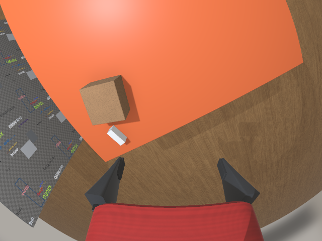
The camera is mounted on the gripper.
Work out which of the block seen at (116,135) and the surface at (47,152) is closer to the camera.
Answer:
The block seen at (116,135)
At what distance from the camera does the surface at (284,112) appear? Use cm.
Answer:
Around 114.6 cm
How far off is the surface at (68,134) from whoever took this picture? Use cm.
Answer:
Around 75.4 cm
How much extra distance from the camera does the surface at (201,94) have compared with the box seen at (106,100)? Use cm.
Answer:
Around 5.0 cm
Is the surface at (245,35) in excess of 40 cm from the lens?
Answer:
Nope
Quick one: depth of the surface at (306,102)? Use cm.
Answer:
Around 108.4 cm
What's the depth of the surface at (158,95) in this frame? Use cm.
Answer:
Around 33.5 cm
